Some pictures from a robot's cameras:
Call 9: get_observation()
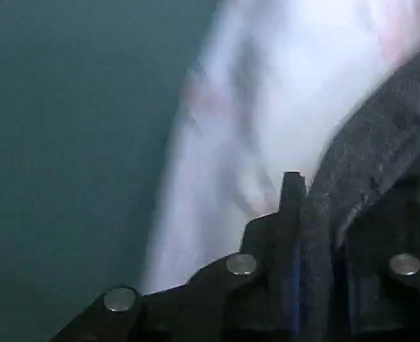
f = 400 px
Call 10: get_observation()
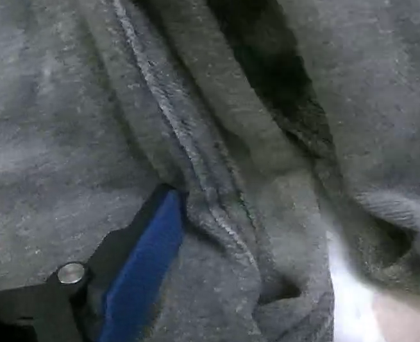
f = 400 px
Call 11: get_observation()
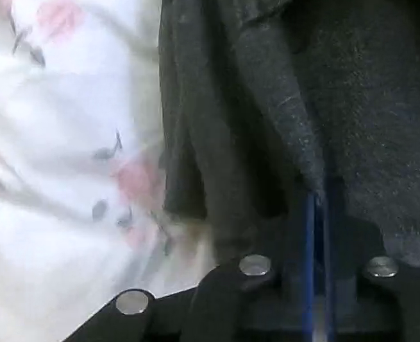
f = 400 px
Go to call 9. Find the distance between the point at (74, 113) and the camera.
12.6 cm

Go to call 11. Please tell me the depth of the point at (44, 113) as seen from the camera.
16.5 cm

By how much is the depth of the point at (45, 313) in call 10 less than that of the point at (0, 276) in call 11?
9.4 cm

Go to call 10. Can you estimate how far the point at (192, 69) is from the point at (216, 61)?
0.7 cm

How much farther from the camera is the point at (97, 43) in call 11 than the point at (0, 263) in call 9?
6.1 cm

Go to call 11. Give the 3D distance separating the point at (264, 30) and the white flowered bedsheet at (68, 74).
9.1 cm

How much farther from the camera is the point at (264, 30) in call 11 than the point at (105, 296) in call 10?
5.5 cm

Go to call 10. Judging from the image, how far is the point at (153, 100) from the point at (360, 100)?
5.2 cm

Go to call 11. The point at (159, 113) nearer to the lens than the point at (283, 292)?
no

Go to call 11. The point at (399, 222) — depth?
12.8 cm

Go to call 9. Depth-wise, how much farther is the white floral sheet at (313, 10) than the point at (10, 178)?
6.3 cm

